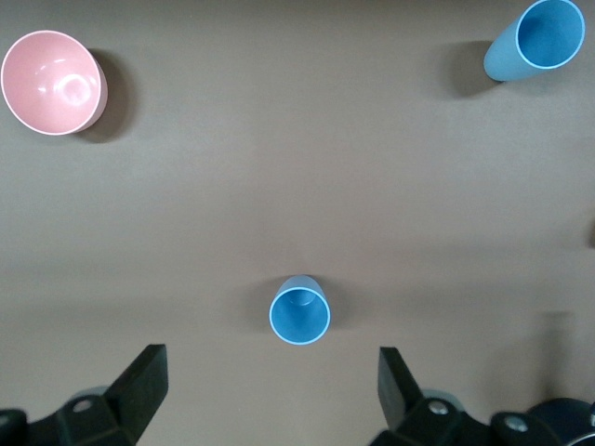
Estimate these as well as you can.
Query: Need depth of the spot at (x=191, y=293) from the camera. I need it in metres.
Result: 0.572 metres
Query: The spot at (x=394, y=111) and the spot at (x=265, y=396): distance? I need it in metres.
Result: 0.496 metres
Query: distance camera the spot at (x=236, y=428)
I need it in metres.
Result: 0.603 metres
Query: depth from camera for the spot at (x=68, y=111)
I need it in metres.
Result: 0.529 metres
Query: From where this photo was taken, how far away is the spot at (x=446, y=72)? I need it in metres.
Result: 0.519 metres
